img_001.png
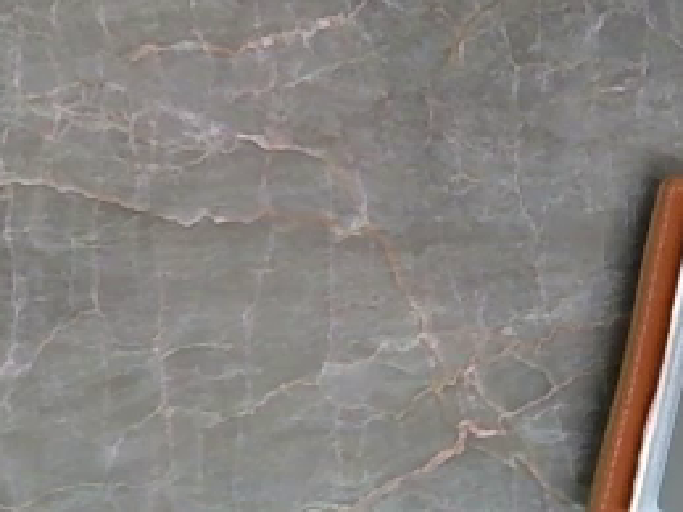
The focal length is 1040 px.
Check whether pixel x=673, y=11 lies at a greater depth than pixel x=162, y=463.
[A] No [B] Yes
[B] Yes
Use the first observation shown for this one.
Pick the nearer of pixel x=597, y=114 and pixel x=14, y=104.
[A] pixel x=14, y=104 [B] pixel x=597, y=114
[A] pixel x=14, y=104
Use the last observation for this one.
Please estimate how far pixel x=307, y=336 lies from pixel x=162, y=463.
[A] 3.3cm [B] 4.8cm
[B] 4.8cm
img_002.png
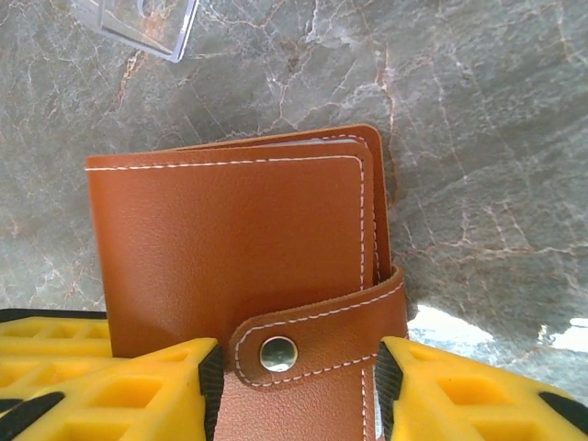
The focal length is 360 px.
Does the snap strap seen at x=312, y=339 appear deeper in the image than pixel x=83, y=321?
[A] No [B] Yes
[A] No
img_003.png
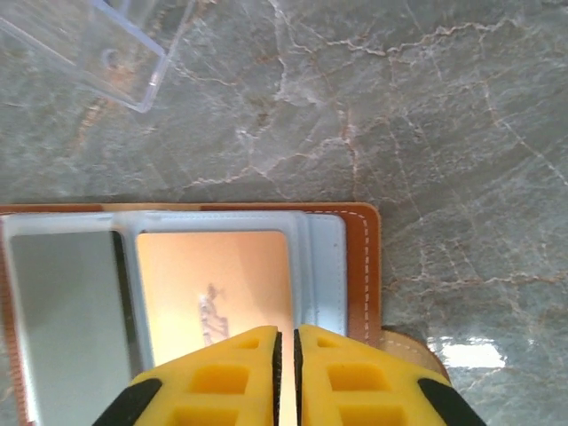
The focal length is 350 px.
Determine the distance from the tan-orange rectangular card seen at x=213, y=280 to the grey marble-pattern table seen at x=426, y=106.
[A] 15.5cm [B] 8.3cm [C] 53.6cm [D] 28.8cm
[B] 8.3cm
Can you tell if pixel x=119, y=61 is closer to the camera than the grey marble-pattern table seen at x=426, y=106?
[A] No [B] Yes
[A] No
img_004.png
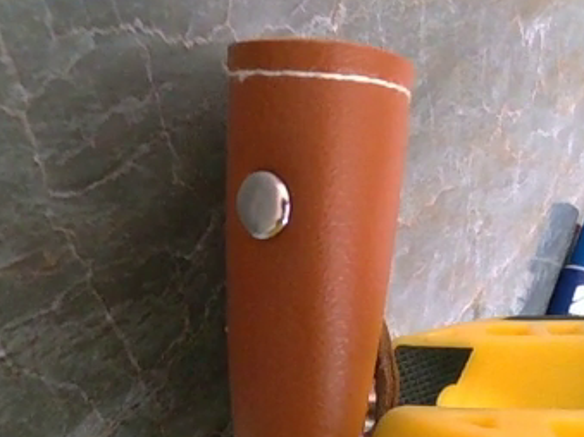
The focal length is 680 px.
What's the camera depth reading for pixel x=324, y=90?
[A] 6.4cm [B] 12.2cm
[A] 6.4cm
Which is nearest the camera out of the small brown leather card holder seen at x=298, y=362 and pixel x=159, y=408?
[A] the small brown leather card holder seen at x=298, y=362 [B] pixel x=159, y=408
[A] the small brown leather card holder seen at x=298, y=362
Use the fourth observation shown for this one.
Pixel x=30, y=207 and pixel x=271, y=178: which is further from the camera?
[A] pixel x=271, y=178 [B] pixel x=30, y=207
[B] pixel x=30, y=207
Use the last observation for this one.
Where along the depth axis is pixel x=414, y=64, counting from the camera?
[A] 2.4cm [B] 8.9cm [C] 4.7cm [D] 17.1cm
[D] 17.1cm
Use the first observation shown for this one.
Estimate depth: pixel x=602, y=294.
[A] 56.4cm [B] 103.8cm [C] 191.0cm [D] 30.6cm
[D] 30.6cm
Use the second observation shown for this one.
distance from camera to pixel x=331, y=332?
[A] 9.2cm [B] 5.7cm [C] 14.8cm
[A] 9.2cm
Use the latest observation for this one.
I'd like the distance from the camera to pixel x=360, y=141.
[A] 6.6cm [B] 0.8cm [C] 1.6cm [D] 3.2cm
[A] 6.6cm
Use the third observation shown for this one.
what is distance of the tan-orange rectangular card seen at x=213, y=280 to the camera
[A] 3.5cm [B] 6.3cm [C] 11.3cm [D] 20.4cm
[C] 11.3cm
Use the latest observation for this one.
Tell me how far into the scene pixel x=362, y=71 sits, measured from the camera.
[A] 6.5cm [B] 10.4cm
[A] 6.5cm
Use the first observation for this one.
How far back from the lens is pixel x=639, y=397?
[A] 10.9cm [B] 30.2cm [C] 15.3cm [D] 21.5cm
[B] 30.2cm
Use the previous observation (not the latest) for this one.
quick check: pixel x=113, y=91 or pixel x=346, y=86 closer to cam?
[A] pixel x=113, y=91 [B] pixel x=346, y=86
[B] pixel x=346, y=86
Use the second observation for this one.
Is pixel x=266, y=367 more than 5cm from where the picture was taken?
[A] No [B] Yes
[B] Yes
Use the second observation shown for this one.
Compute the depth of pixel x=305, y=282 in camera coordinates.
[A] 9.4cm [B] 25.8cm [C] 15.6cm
[A] 9.4cm
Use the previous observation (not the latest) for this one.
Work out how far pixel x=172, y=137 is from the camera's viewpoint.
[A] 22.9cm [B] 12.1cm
[B] 12.1cm
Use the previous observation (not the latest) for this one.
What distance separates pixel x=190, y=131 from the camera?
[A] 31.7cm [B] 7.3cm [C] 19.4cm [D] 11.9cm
[D] 11.9cm
